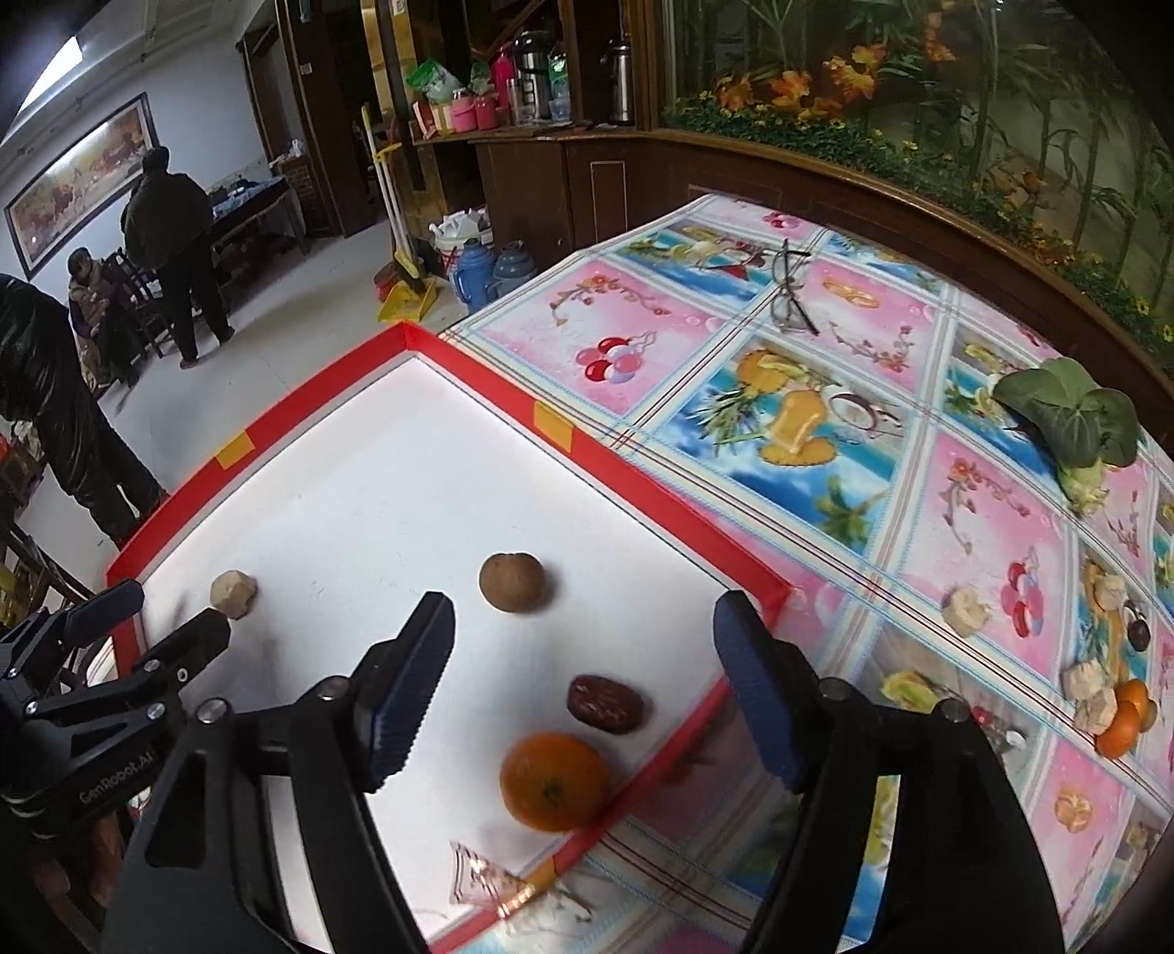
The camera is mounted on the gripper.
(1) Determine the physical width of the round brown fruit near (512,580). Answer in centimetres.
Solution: It's about 2.5 cm across.
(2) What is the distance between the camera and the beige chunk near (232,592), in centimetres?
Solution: Depth: 15.5 cm.
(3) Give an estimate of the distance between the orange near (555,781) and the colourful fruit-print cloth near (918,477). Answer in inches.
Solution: About 8.9 in, straight-line.
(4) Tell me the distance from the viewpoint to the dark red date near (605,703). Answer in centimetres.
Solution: Estimated at 13.3 cm.
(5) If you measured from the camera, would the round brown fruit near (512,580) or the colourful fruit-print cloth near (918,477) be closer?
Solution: The nearer one is the round brown fruit.
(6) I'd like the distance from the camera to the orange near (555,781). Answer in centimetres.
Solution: 10.7 cm from the camera.
